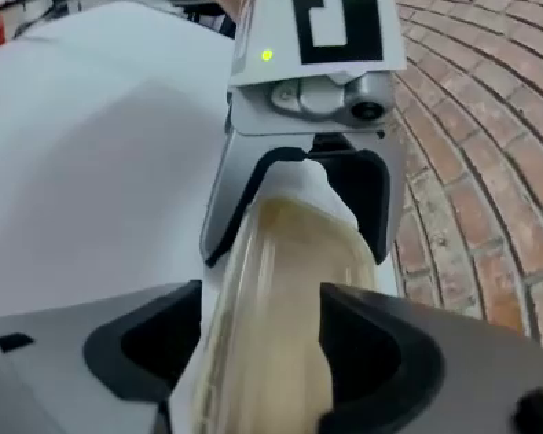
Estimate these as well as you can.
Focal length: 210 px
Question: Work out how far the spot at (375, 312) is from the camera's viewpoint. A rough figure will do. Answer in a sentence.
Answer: I'd estimate 6 centimeters.

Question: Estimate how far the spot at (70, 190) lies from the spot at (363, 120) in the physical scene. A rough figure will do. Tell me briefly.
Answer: approx 21 centimeters

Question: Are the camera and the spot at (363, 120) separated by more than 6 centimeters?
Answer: yes

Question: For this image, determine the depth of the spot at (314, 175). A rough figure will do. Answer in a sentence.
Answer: I'd say 27 centimeters.

